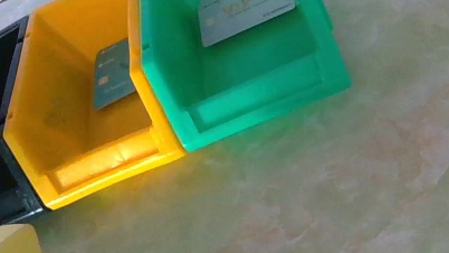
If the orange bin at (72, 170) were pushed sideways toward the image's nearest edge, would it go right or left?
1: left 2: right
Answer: 1
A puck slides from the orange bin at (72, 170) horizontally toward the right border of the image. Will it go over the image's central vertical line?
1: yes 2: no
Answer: 1
